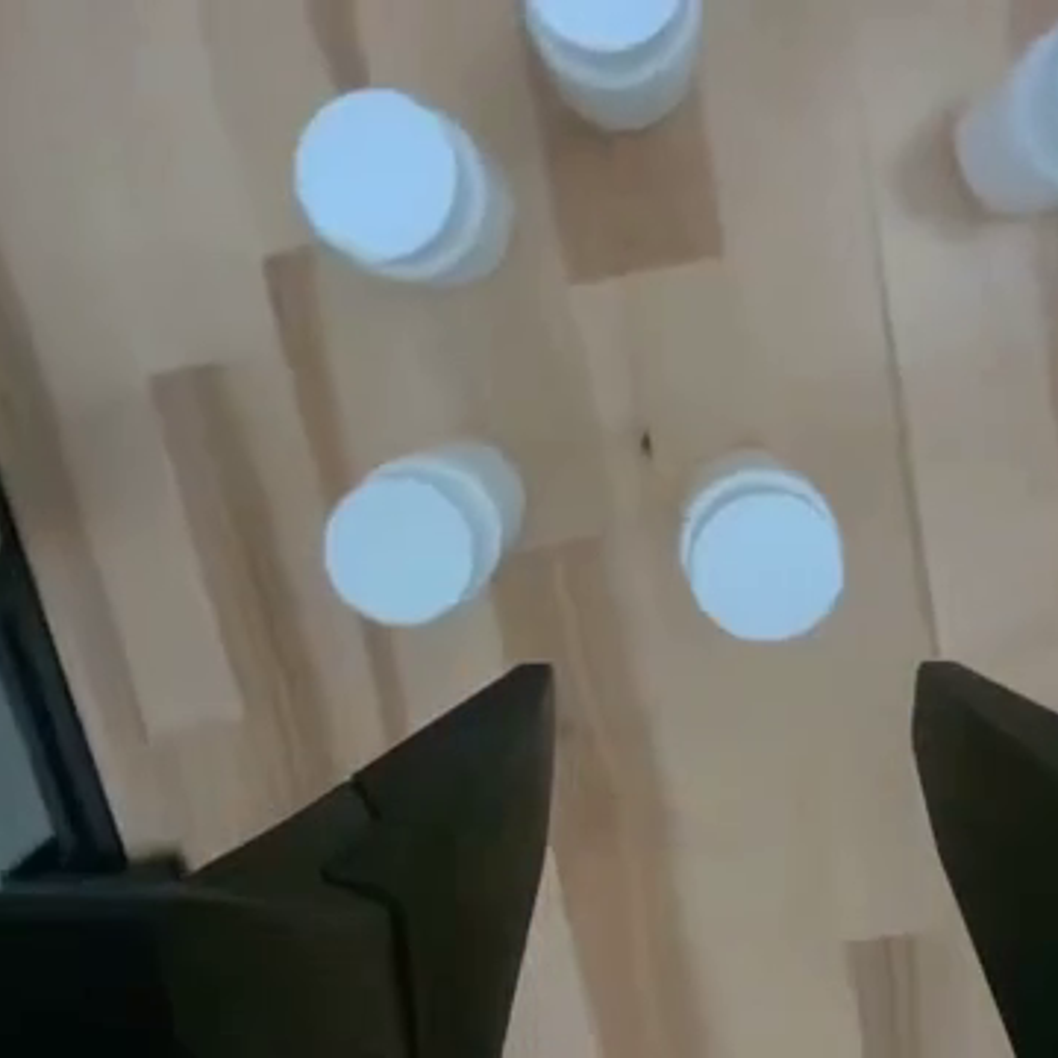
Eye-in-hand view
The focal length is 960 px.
To get the bottle near <765, 562> more centred, should the arm rotate the camera a bit right?
yes
Suppose the picture is mirrored top-to-bottom. Is the cap near <380, 160> then to the left or right of the bottle near <765, 562>?
left
Sorting by position in the frame with the lowest in the image listed first, which of the bottle near <765, 562> or the cap near <380, 160> comes first?
the bottle
